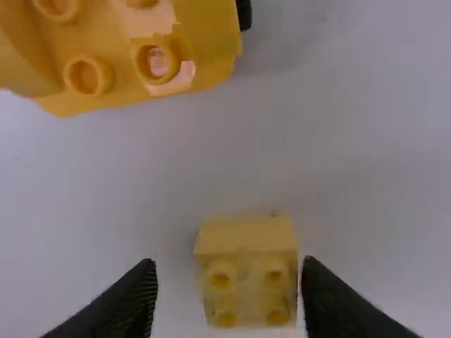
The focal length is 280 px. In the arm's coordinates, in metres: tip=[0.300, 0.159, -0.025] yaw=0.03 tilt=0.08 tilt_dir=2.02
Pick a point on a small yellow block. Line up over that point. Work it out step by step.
Small yellow block: pixel (247, 243)
Where the gripper would land: (228, 273)
Gap right in the picture ≈ 0.006 m
Gap up in the picture ≈ 0.016 m
Picture right, in the arm's axes = (cos(yaw), sin(yaw)) = (cos(0.03), sin(0.03)) = (1.000, 0.030)
Picture up, in the arm's axes = (-sin(yaw), cos(yaw)) = (-0.030, 1.000)
Move = gap right × picture right + gap up × picture up = 0.006 × (1.000, 0.030) + 0.016 × (-0.030, 1.000) = (0.006, 0.016) m
Target = tip + move = (0.300, 0.159) + (0.006, 0.016) = (0.306, 0.175) m
Length of the move = √(0.006² + 0.016²) = 0.017 m
Lined up to begin with (within 0.02 m)? 0.017 < 0.02, so yes
